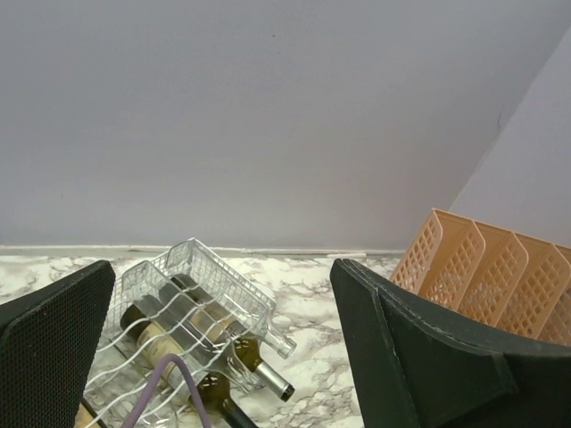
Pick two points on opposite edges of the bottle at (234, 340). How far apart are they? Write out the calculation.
Physical size ≈ 26.8 cm
Edges: (171, 284), (293, 393)
Apparent size = √((293 - 171)² + (393 - 284)²) = 164 px
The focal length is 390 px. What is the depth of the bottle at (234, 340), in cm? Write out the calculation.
Distance from the camera = focal length · physical size / apparent size = 390 · 26.8 / 164 = 63.7 cm
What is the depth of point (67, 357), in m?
0.108
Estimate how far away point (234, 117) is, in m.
0.746
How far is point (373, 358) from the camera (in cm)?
10.9
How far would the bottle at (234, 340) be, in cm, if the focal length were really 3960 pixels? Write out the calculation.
Distance from the camera = focal length · physical size / apparent size = 3960 · 26.8 / 164 = 647.1 cm
